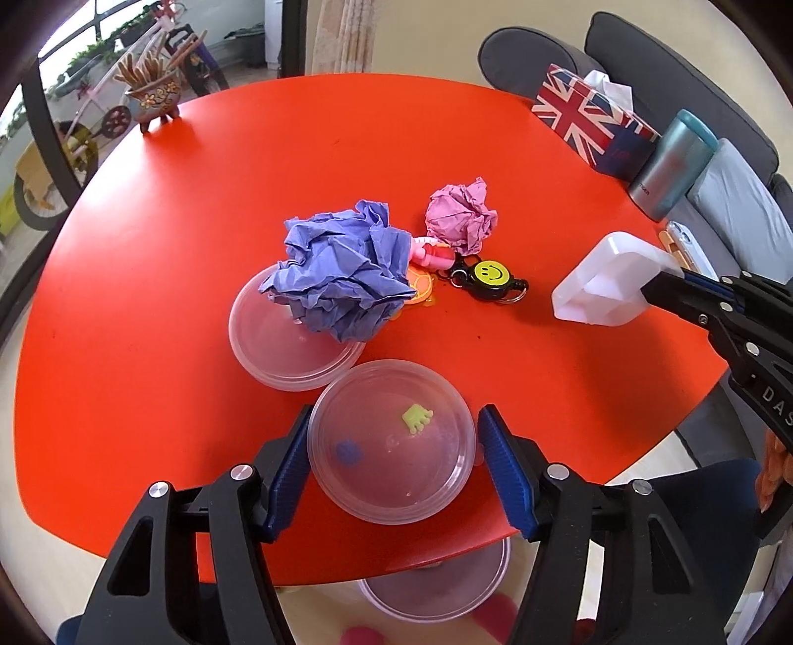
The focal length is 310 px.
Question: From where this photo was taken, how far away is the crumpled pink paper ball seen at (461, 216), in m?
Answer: 0.150

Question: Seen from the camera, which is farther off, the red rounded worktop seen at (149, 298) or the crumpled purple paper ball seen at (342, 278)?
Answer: red rounded worktop

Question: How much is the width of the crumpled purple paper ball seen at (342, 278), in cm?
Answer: 4.6

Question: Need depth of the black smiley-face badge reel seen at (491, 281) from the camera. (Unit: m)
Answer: 0.155

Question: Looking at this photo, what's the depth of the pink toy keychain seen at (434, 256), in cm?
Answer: 13.9

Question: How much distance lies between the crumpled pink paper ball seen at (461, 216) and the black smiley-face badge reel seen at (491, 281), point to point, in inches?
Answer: 1.5

